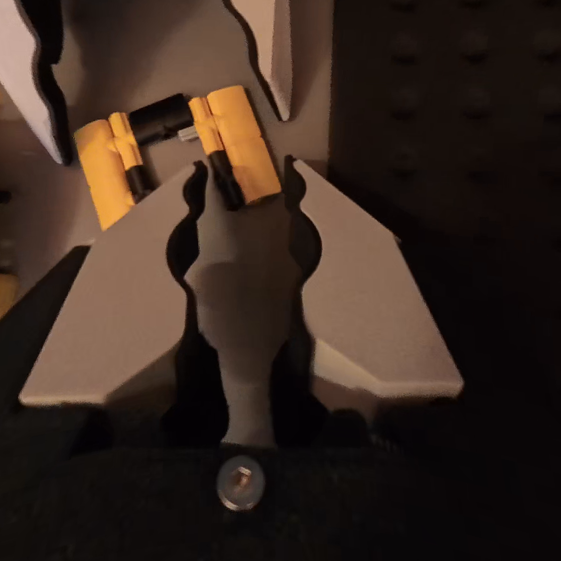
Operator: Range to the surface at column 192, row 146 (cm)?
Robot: 15.6 centimetres.
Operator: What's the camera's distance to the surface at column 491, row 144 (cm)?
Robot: 13.5 centimetres.
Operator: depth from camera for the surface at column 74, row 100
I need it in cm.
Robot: 15.5 centimetres.
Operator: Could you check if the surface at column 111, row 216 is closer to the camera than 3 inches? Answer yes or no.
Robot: No.
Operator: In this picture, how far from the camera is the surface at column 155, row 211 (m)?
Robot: 0.101 metres.
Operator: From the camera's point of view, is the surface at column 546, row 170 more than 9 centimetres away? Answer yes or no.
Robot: Yes.
